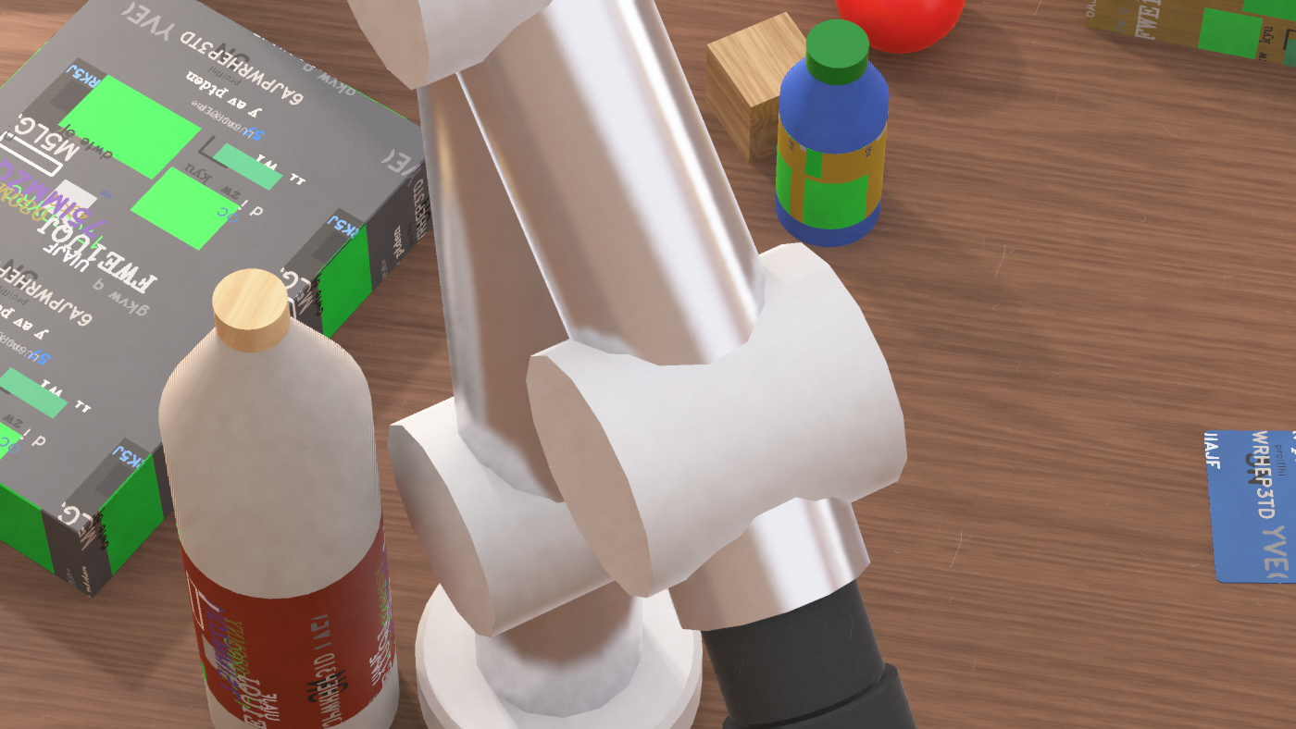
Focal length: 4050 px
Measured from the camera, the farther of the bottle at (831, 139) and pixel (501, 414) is the bottle at (831, 139).
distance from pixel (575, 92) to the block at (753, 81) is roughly 2 feet
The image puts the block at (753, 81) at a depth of 7 feet.
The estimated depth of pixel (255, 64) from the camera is 7 feet.
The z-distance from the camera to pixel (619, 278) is 5 feet.
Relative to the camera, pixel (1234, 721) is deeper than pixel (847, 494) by 1 foot.
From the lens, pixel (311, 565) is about 6 feet away.
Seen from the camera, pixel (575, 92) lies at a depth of 5 feet.
